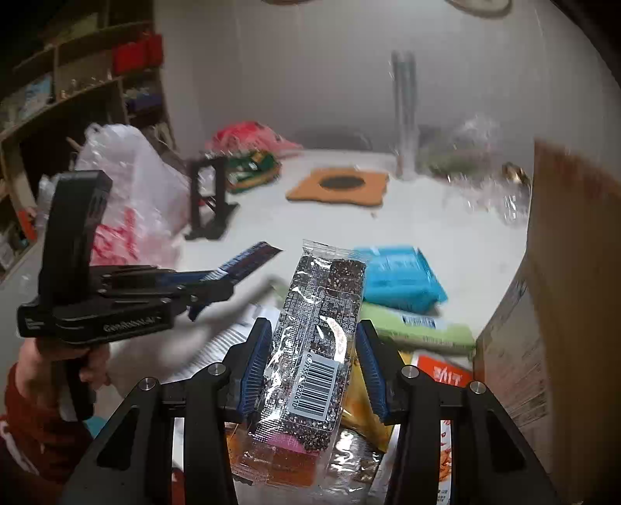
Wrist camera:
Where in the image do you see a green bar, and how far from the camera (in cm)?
[418, 327], 17.7 centimeters
